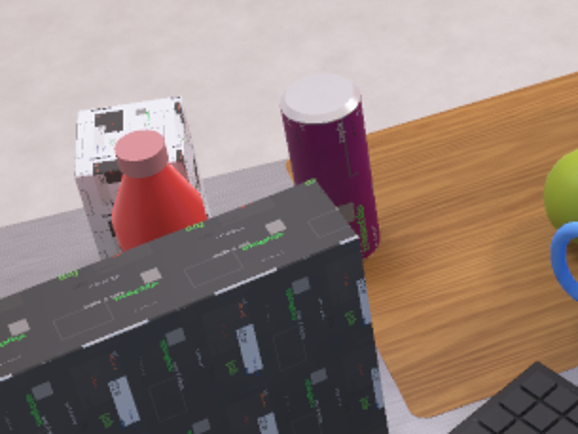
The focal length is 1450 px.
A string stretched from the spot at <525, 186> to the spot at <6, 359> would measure 0.45m.
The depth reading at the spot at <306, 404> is 0.85m.
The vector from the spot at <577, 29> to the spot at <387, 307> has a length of 1.40m.
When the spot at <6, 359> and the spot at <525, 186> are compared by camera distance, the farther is the spot at <525, 186>.
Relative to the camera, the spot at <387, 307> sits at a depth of 0.98m.
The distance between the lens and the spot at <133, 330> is 0.76m.
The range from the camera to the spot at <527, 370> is 0.90m.
